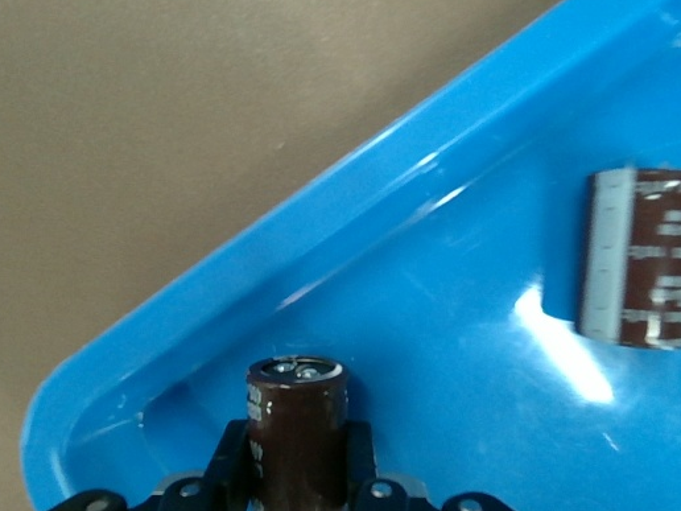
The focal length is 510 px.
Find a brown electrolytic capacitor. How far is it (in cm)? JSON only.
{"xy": [647, 244], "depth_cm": 12.9}
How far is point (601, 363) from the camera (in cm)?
16.1
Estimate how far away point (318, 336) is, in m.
0.166
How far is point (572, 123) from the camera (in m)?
0.152
